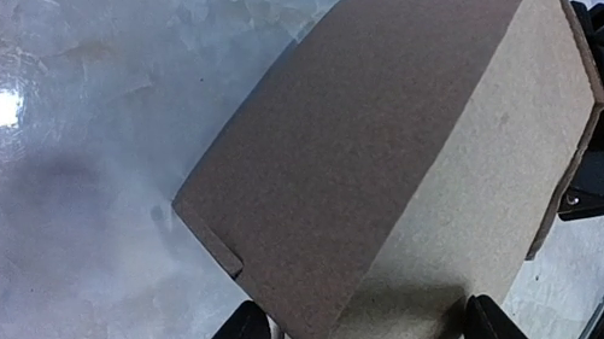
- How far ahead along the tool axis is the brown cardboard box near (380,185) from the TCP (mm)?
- Approximately 13 millimeters
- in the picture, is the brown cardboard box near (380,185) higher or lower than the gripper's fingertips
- Higher
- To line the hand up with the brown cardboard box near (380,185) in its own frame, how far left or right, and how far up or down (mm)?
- 3 millimeters right, 31 millimeters up
